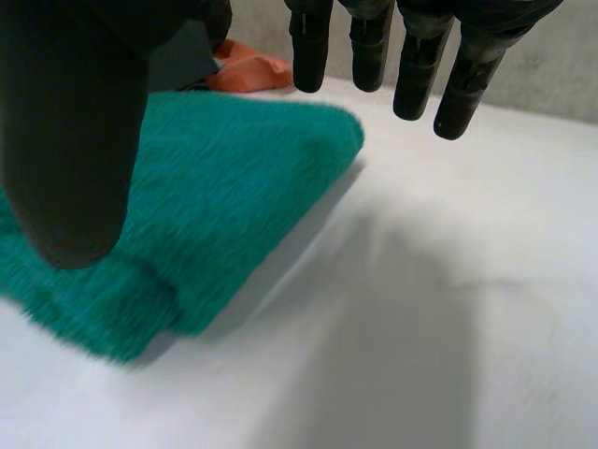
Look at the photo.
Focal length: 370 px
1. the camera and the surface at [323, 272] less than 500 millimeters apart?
yes
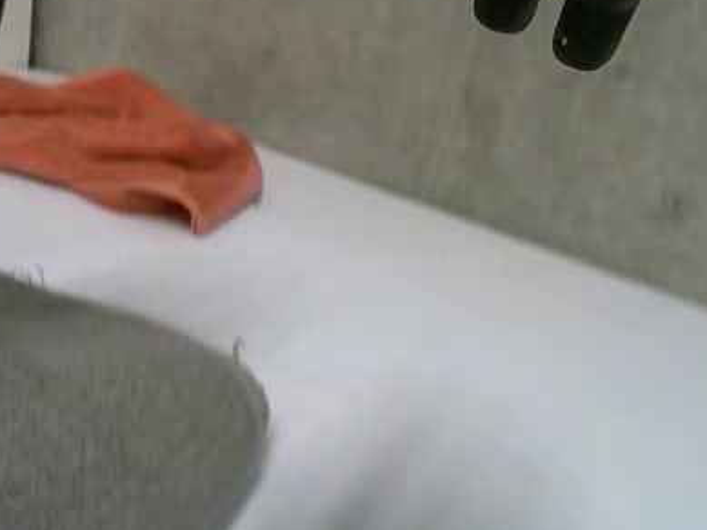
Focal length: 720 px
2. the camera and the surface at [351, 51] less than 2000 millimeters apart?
yes
